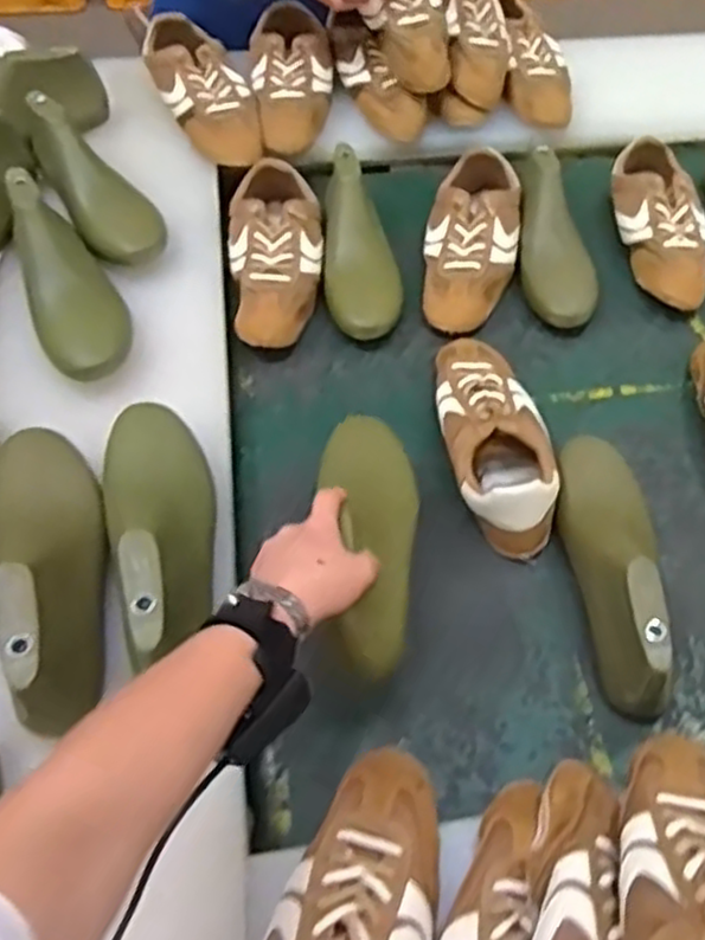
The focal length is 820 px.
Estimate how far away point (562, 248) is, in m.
0.964
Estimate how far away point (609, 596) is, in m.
0.693
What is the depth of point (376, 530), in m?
0.643
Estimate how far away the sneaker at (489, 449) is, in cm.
82.0
